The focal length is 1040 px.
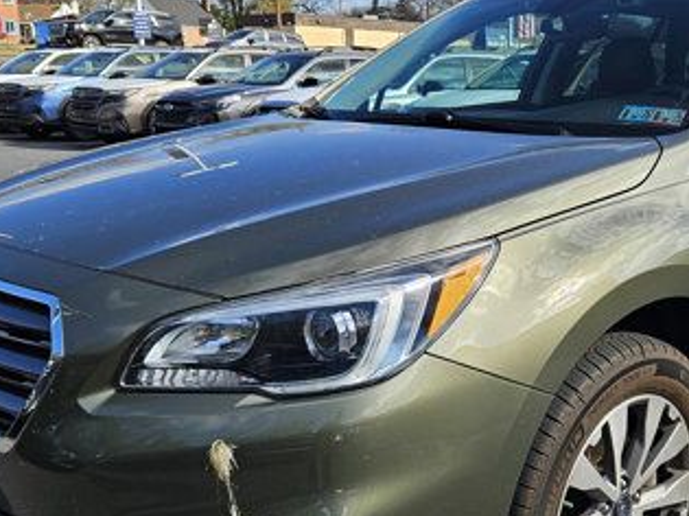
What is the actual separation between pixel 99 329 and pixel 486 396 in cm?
78

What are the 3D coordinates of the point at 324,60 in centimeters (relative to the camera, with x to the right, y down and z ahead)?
(-27, -305, 1657)

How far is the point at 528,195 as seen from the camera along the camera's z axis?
7.65 feet

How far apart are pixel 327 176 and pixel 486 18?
5.16ft

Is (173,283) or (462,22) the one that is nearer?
(173,283)

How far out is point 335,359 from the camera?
6.63 ft

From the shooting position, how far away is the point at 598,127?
116 inches

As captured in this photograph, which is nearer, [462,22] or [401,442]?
[401,442]

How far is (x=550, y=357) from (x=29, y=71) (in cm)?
2146

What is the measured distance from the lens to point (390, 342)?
6.65ft

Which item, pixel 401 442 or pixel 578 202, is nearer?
pixel 401 442

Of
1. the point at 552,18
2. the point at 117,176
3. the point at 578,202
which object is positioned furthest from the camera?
the point at 552,18

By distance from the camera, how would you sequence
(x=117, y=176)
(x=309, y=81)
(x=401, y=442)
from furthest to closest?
(x=309, y=81)
(x=117, y=176)
(x=401, y=442)

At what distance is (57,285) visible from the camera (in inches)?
89.7

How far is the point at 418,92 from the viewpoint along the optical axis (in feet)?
12.1

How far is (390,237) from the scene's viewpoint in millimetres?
2185

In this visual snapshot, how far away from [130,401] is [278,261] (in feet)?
1.31

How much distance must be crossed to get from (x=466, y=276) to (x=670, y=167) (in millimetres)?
778

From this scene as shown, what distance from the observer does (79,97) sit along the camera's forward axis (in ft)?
58.1

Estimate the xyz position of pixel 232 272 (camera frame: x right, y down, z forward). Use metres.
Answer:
(-0.22, 0.03, 2.15)

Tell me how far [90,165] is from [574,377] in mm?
1696

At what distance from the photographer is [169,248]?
2.29 meters

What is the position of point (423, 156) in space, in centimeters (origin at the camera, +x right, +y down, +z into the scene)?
(21, -27, 276)
